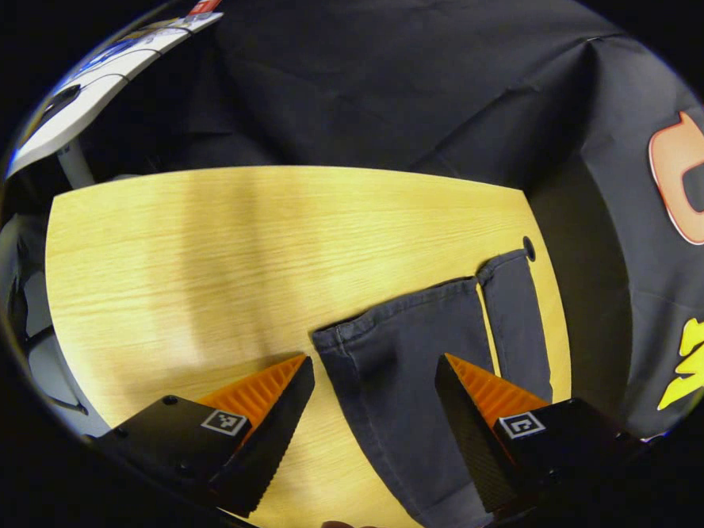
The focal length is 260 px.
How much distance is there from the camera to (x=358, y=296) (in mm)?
183

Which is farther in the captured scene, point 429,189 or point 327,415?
point 429,189

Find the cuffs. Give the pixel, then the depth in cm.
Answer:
(415,309), 20.5 cm

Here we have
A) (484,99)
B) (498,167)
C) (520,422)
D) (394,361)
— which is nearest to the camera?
(520,422)

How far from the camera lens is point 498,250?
1.070 ft

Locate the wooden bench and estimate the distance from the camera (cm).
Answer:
(209,241), 14.0 cm

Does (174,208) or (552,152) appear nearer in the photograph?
(174,208)

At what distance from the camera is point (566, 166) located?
367mm

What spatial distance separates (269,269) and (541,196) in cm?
62.1

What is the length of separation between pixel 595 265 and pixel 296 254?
0.62 metres

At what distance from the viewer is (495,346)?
0.27 m

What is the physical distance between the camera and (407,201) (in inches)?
9.47

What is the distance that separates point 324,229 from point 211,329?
0.362 ft

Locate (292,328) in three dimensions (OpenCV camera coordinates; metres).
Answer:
(-0.038, 0.046, 0.154)

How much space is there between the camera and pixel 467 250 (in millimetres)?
277

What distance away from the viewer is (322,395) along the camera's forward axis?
5.90 inches

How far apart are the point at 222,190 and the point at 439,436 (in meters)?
0.29

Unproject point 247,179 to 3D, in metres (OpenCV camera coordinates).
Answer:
(-0.075, -0.067, 0.160)

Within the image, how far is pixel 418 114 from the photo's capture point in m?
0.49
